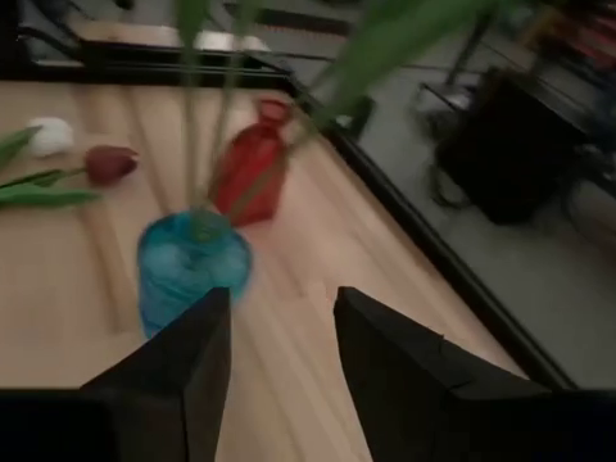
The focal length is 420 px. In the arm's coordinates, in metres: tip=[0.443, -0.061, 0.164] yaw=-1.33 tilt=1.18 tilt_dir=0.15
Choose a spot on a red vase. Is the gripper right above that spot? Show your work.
Red vase: at (250, 173)
Going straight down, the gripper lands: below the picture
Gap right in the picture ≈ 0.016 m
Gap up in the picture ≈ 0.222 m
Picture right, in the arm's axes = (cos(yaw), sin(yaw)) = (cos(-1.33), sin(-1.33)) = (0.238, -0.971)
Picture up, in the arm's axes = (-sin(yaw), cos(yaw)) = (0.971, 0.238)
Move = gap right × picture right + gap up × picture up = 0.016 × (0.238, -0.971) + 0.222 × (0.971, 0.238) = (0.219, 0.037) m
New position = tip + move = (0.443, -0.061) + (0.219, 0.037) = (0.662, -0.024) m
Length of the move = √(0.219² + 0.037²) = 0.222 m
Lined up (within 0.02 m)? 0.222 ≥ 0.02, so no
